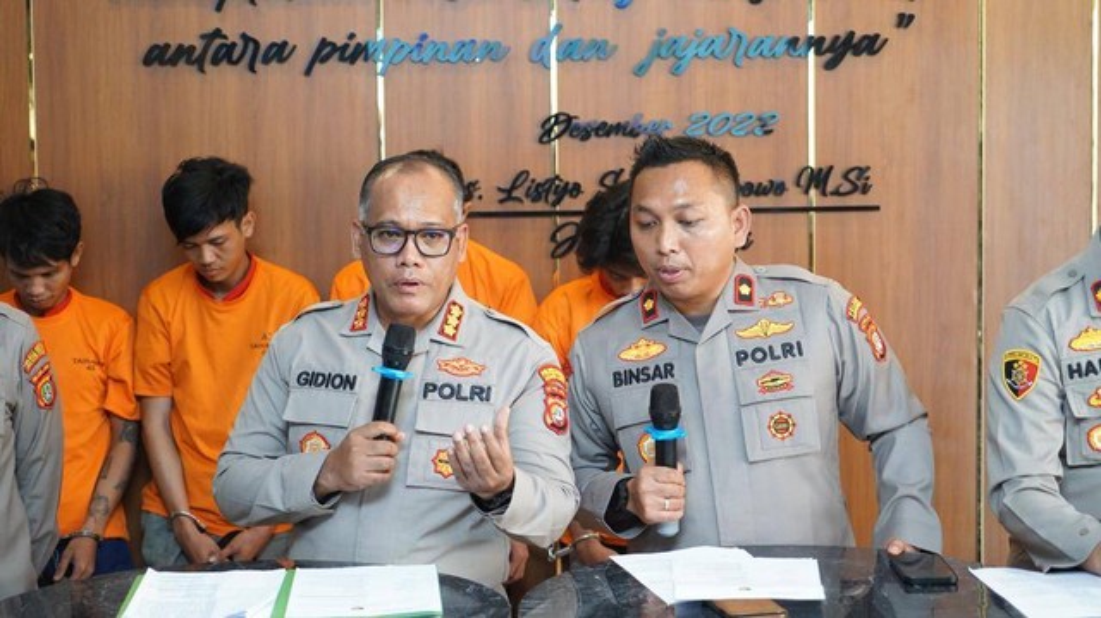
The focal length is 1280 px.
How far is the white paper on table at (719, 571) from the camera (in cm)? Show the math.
Endpoints: (618, 566), (817, 561)
Real size ≈ 36.1 cm
Apparent size = √((817 − 618)² + (566 − 561)²) = 199 px
Distance = focal length × real size / apparent size = 1280 × 36.1 / 199 = 232.2 cm
